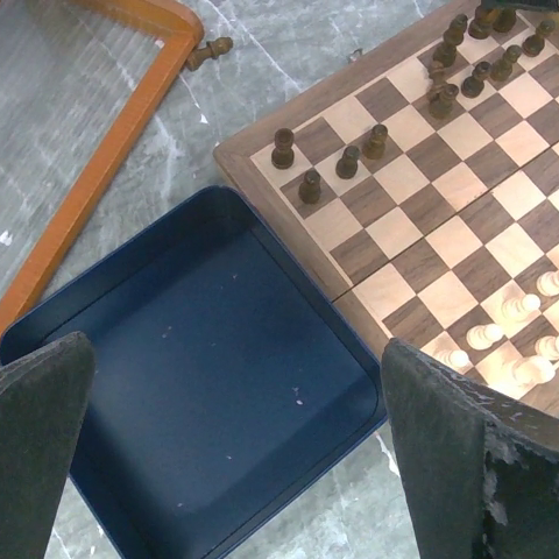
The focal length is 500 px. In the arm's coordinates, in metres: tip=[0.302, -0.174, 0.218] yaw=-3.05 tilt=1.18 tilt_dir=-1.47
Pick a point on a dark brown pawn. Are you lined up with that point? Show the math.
Dark brown pawn: at (283, 154)
Going straight down, the gripper lands at: (248, 394)
Offset right in the picture ≈ 0.023 m
Offset up in the picture ≈ 0.165 m
Picture right, in the arm's axes = (cos(yaw), sin(yaw)) = (cos(-3.05), sin(-3.05)) = (-0.996, -0.091)
Picture up, in the arm's axes = (-sin(yaw), cos(yaw)) = (0.091, -0.996)
Move = offset right × picture right + offset up × picture up = 0.023 × (-0.996, -0.091) + 0.165 × (0.091, -0.996) = (-0.008, -0.166) m
Goal = tip + move = (0.302, -0.174) + (-0.008, -0.166) = (0.294, -0.340) m
Length of the move = √((-0.008)² + (-0.166)²) = 0.166 m
Lined up (within 0.02 m)? 0.166 ≥ 0.02, so no
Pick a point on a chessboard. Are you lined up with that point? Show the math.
Chessboard: at (502, 209)
Going straight down, the gripper lands at: (248, 394)
Offset right in the picture ≈ 0.181 m
Offset up in the picture ≈ 0.130 m
Picture right, in the arm's axes = (cos(yaw), sin(yaw)) = (cos(-3.05), sin(-3.05)) = (-0.996, -0.091)
Picture up, in the arm's axes = (-sin(yaw), cos(yaw)) = (0.091, -0.996)
Move = offset right × picture right + offset up × picture up = 0.181 × (-0.996, -0.091) + 0.130 × (0.091, -0.996) = (-0.168, -0.146) m
Goal = tip + move = (0.302, -0.174) + (-0.168, -0.146) = (0.134, -0.320) m
Length of the move = √((-0.168)² + (-0.146)²) = 0.223 m
Lined up (within 0.02 m)? 0.223 ≥ 0.02, so no
